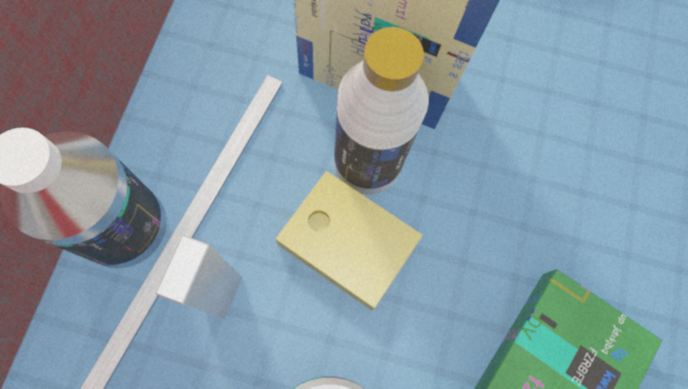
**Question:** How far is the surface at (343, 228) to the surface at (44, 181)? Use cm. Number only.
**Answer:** 19.2

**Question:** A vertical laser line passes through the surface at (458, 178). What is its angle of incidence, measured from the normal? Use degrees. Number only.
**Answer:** 0

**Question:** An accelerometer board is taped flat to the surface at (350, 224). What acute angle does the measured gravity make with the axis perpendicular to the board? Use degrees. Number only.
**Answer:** 0

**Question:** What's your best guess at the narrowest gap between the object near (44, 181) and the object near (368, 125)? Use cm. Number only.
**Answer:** 13.3

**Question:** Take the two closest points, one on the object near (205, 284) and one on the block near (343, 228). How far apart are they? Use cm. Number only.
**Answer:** 3.5

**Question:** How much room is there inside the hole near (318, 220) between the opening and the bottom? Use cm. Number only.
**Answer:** 0.9

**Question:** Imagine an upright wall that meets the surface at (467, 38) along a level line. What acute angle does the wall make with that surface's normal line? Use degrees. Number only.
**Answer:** 90

